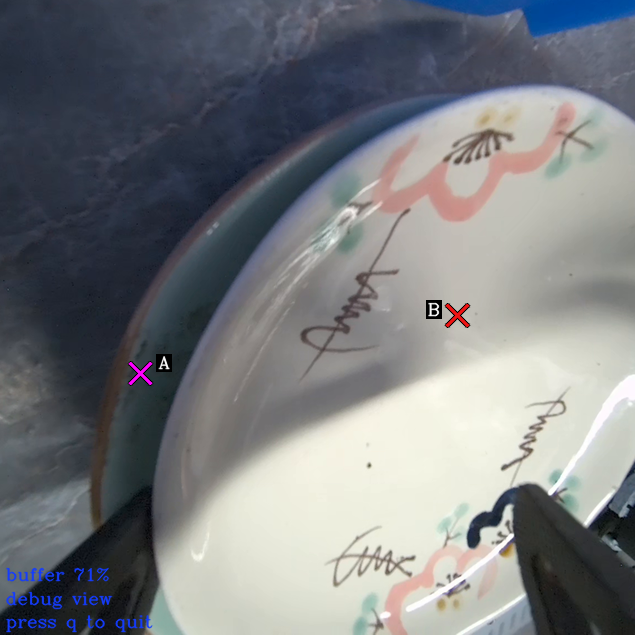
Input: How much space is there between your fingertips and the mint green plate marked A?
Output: 2in.
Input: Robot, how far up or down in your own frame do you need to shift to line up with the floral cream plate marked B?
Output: Up 1in.
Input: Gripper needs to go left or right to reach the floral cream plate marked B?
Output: Right.
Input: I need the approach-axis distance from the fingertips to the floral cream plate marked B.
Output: 2in.
